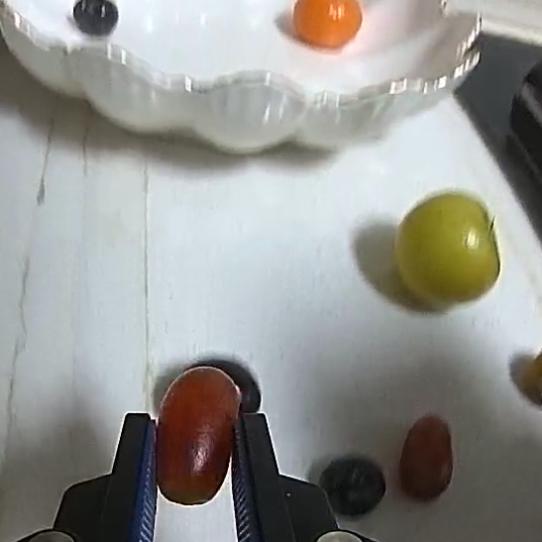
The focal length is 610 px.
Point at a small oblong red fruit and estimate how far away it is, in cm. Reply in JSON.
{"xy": [196, 433], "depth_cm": 11.5}
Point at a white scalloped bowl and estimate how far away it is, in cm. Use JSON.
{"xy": [201, 99], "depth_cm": 23.7}
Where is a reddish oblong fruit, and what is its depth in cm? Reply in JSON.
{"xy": [426, 456], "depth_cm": 19.2}
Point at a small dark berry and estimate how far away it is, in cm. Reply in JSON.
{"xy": [94, 10], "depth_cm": 33.6}
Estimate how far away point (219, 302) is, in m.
0.24
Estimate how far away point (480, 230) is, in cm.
22.5
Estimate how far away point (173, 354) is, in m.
0.23
